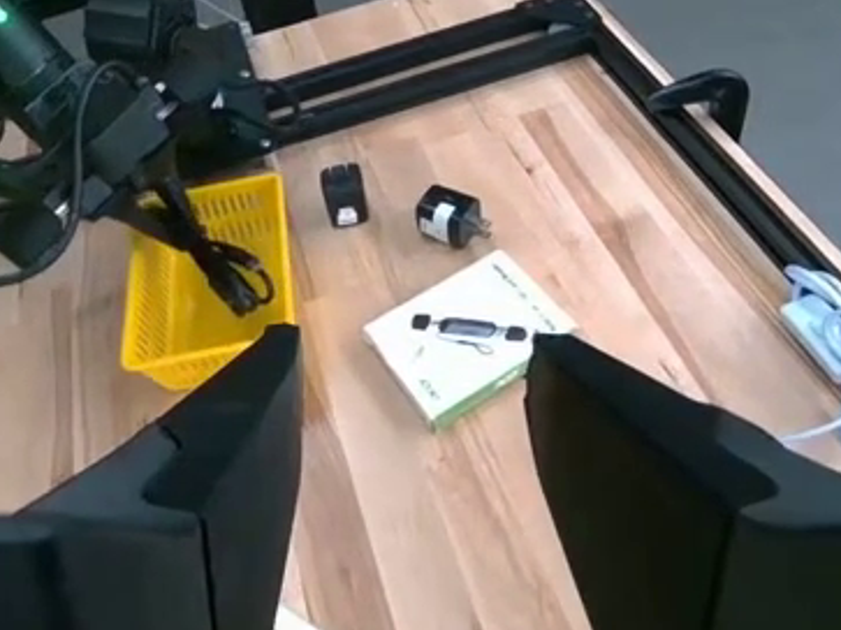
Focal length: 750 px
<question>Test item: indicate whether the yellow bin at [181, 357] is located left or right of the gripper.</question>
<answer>left</answer>
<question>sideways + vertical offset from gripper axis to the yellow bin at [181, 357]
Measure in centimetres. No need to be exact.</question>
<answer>left 12 centimetres / down 19 centimetres</answer>
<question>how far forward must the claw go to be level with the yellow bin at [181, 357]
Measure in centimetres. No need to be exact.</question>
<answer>32 centimetres</answer>
